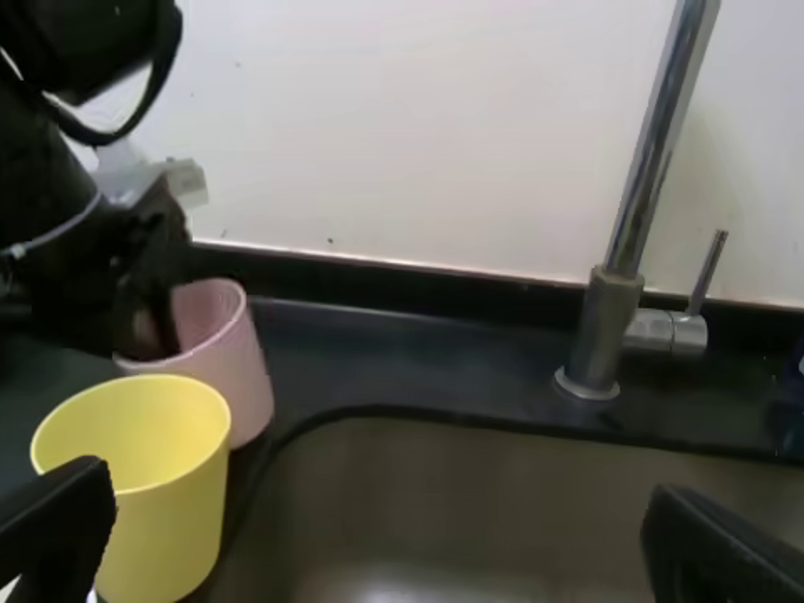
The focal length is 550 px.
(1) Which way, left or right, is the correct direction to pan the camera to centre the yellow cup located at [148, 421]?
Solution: left
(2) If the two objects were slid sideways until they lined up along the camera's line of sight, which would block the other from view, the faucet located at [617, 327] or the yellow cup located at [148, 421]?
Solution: the yellow cup
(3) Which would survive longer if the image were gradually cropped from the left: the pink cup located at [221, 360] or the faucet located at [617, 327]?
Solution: the faucet
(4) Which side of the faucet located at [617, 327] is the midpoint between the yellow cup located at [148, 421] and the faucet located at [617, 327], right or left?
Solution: left
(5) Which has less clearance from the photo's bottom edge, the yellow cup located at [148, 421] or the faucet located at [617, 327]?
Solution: the yellow cup
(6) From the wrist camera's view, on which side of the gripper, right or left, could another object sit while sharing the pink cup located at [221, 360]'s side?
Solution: left
